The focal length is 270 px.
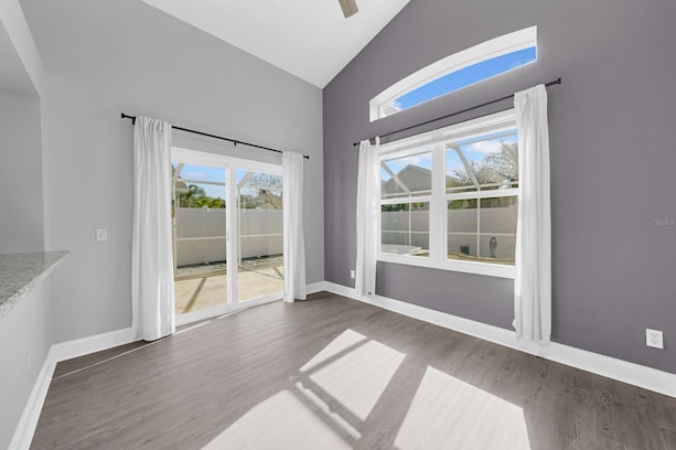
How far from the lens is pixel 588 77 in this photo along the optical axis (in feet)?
7.10

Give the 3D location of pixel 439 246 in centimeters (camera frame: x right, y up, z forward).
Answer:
(122, -25, 324)

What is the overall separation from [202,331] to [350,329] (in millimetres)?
1628

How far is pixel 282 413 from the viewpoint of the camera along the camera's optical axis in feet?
5.78

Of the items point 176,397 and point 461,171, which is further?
point 461,171

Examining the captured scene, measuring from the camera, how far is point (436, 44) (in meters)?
3.13

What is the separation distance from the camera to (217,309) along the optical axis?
3.47m

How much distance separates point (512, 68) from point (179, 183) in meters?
3.76

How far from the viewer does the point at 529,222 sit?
2.35 meters

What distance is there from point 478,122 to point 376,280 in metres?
2.33

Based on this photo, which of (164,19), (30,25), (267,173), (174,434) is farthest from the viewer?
(267,173)

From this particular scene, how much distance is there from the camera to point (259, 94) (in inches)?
150

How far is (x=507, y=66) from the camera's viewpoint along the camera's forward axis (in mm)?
2782

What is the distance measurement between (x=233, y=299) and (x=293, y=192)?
66.8 inches

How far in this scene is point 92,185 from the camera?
2568 millimetres

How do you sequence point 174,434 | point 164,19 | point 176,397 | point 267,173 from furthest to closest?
point 267,173
point 164,19
point 176,397
point 174,434

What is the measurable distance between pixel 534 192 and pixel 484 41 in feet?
5.47

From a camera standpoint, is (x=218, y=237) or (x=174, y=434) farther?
(x=218, y=237)

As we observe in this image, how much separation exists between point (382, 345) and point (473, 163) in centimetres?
217

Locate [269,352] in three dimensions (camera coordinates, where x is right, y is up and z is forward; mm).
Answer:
(-638, -1189, 2554)

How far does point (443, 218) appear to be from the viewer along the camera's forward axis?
3.22m

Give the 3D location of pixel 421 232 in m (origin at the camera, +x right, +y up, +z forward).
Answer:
(1.08, -0.09, 3.47)
